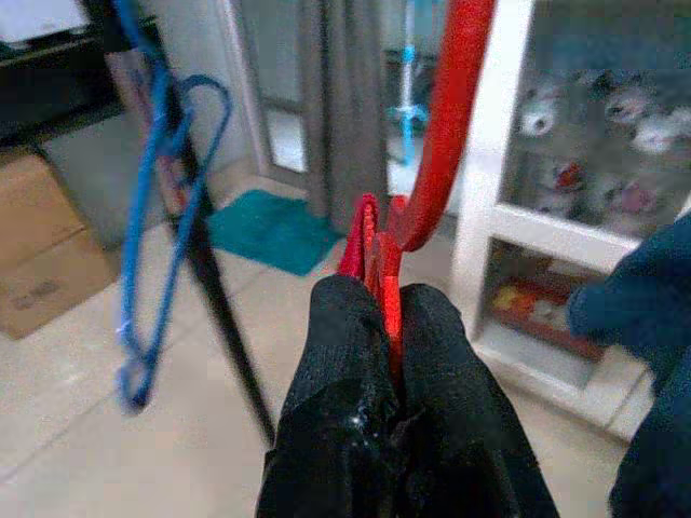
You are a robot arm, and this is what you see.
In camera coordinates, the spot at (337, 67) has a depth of 40.3 inches.
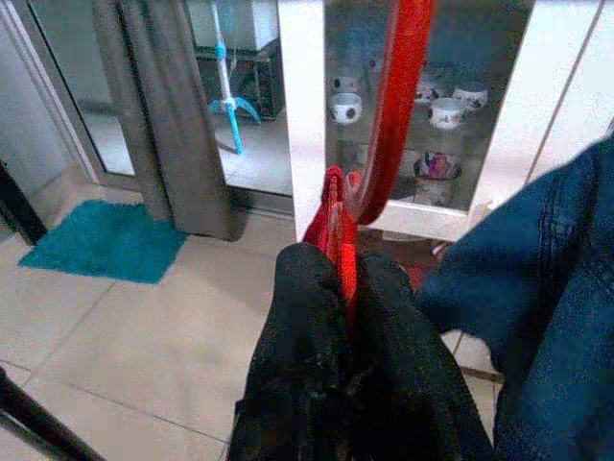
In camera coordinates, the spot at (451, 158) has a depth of 27.9 inches.
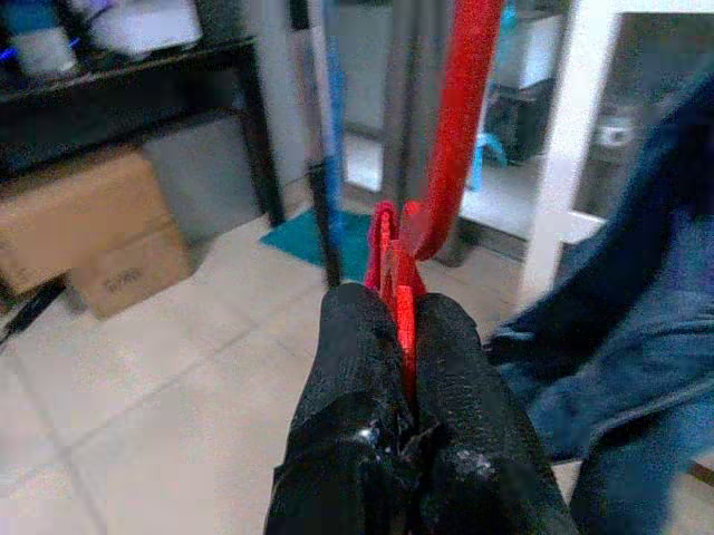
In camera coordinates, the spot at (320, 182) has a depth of 17.7 inches.
